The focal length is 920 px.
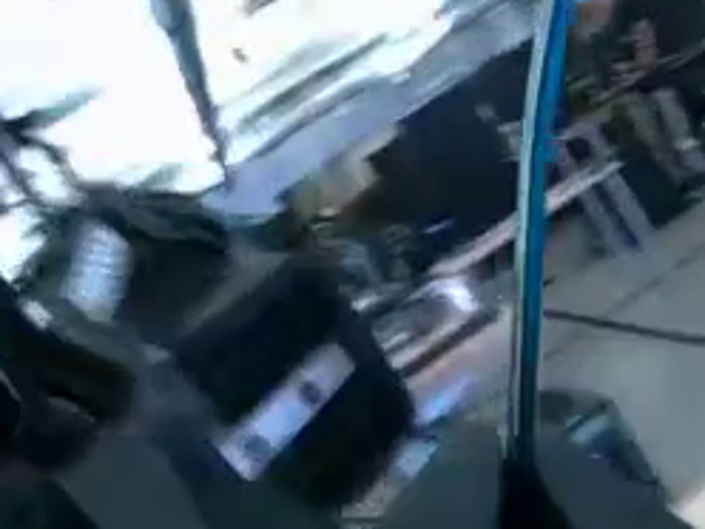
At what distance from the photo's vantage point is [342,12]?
4.577 metres

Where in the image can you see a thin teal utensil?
(538,137)

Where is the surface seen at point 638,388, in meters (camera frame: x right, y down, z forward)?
(1.212, 0.522, 3.808)

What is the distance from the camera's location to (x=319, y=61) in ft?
15.087

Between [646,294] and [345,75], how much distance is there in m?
1.949

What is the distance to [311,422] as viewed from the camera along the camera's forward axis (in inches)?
8.94

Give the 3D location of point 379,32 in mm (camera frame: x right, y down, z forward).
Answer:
(144, -1138, 4608)

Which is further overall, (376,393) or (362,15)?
(362,15)

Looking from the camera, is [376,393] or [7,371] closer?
[7,371]

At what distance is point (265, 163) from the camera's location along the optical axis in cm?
457.1

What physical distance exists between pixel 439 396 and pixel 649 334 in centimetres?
241.6

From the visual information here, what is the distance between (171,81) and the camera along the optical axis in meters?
4.447

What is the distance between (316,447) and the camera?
8.92 inches

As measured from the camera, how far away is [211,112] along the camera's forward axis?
178.53 inches

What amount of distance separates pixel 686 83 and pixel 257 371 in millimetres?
4649

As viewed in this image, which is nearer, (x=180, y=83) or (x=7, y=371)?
(x=7, y=371)

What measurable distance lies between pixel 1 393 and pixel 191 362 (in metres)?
0.042

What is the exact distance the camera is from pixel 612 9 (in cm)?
447.3
